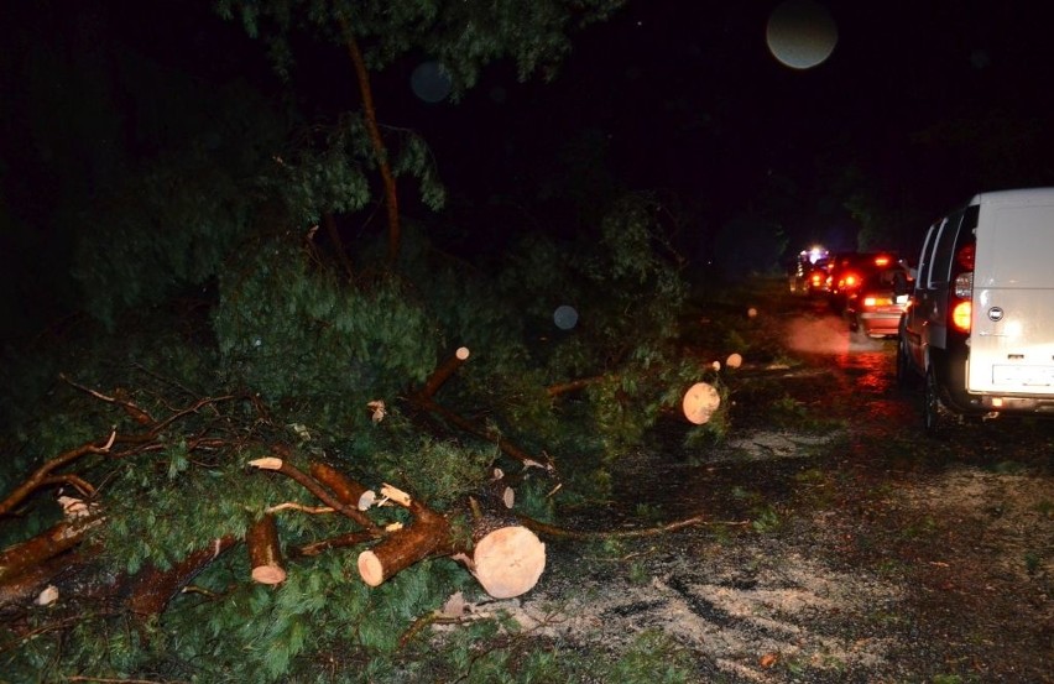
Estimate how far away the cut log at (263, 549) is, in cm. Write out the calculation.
Opposite edges: (263, 514), (278, 584)
Actual size: about 39.9 cm
Apparent size = sqrt((278 - 263)^2 + (584 - 514)^2) = 72 px
Focal length: about 760 px
Depth = focal length * actual size / apparent size = 760 * 39.9 / 72 = 421.2 cm
